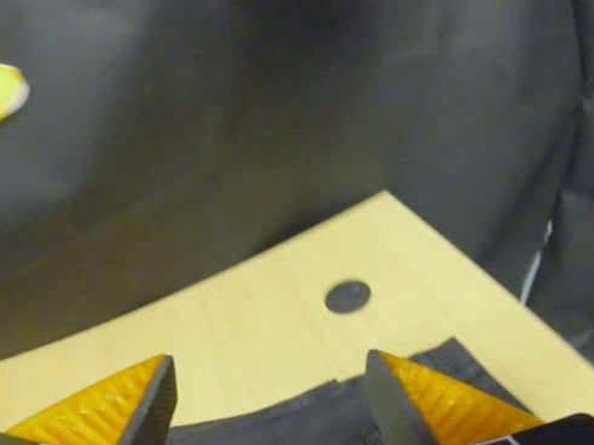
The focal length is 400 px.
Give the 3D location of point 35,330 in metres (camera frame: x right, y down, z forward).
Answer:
(-0.392, 0.194, 0.484)

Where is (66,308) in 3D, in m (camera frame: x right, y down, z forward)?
(-0.323, 0.143, 0.477)

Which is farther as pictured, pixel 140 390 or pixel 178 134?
pixel 178 134

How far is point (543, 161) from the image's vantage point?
0.58 metres

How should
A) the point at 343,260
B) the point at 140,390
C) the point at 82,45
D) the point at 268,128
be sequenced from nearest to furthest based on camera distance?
the point at 140,390
the point at 82,45
the point at 268,128
the point at 343,260

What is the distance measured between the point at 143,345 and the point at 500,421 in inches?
18.89

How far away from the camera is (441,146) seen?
0.54 metres

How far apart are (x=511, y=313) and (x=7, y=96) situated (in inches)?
21.97

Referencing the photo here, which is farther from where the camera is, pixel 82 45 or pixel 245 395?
pixel 245 395

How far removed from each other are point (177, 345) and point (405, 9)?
0.56m

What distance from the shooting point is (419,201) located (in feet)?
1.93

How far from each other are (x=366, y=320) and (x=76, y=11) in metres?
0.46

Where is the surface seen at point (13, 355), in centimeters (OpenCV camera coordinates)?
(-47.6, 27.0, 50.9)

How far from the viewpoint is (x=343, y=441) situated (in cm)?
29.0

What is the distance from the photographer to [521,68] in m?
0.47

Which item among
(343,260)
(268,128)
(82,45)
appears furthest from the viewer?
(343,260)

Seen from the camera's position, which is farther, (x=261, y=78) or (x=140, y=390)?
(x=261, y=78)

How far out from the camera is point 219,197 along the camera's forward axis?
46.0 centimetres

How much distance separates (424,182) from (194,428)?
0.48 m

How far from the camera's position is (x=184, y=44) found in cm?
33.2

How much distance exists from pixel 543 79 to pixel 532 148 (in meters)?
0.13

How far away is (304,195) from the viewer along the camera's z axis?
1.692 feet

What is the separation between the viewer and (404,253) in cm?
47.4
